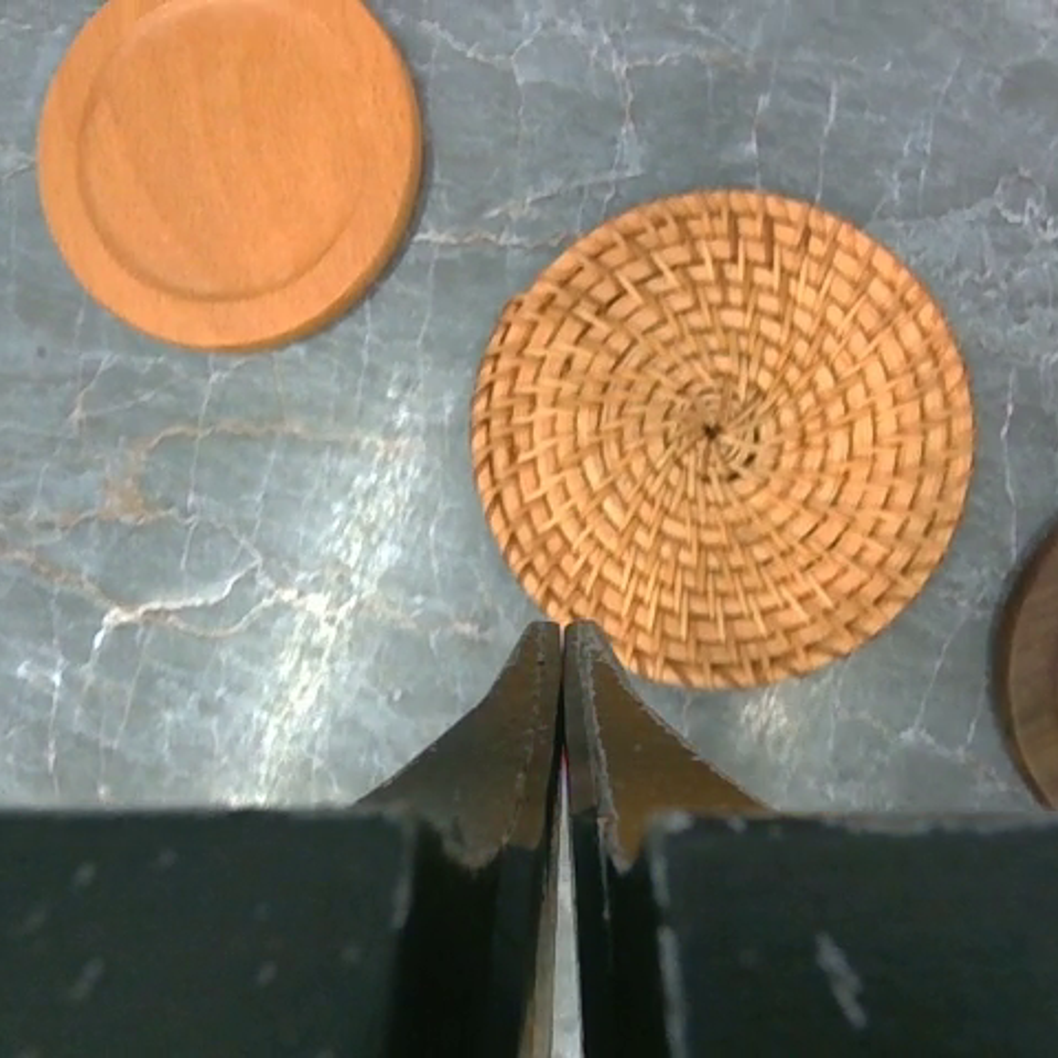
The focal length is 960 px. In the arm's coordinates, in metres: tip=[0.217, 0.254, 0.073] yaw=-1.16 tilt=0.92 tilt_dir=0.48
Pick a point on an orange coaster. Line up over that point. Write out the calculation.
Orange coaster: pixel (230, 122)
Where the gripper would land: (596, 617)
Offset right in the image: about -0.082 m
Offset up in the image: about 0.113 m
Image right, in the arm's axes = (cos(yaw), sin(yaw)) = (cos(-1.16), sin(-1.16)) = (0.399, -0.917)
Image up, in the arm's axes = (-sin(yaw), cos(yaw)) = (0.917, 0.399)
Move = offset right * image right + offset up * image up = -0.082 * (0.399, -0.917) + 0.113 * (0.917, 0.399) = (0.071, 0.120) m
Goal = tip + move = (0.217, 0.254) + (0.071, 0.120) = (0.288, 0.374) m
Distance to move = sqrt(0.071^2 + 0.120^2) = 0.139 m
Lined up already (within 0.02 m)? 0.139 >= 0.02, so no
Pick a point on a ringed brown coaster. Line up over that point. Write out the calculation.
Ringed brown coaster: pixel (724, 408)
Where the gripper would land: (596, 617)
Offset right in the image: about 0.028 m
Offset up in the image: about 0.045 m
Image right, in the arm's axes = (cos(yaw), sin(yaw)) = (cos(-1.16), sin(-1.16)) = (0.399, -0.917)
Image up, in the arm's axes = (-sin(yaw), cos(yaw)) = (0.917, 0.399)
Move = offset right * image right + offset up * image up = 0.028 * (0.399, -0.917) + 0.045 * (0.917, 0.399) = (0.052, -0.008) m
Goal = tip + move = (0.217, 0.254) + (0.052, -0.008) = (0.269, 0.246) m
Distance to move = sqrt(0.052^2 + (-0.008)^2) = 0.053 m
Lined up already (within 0.02 m)? 0.053 >= 0.02, so no
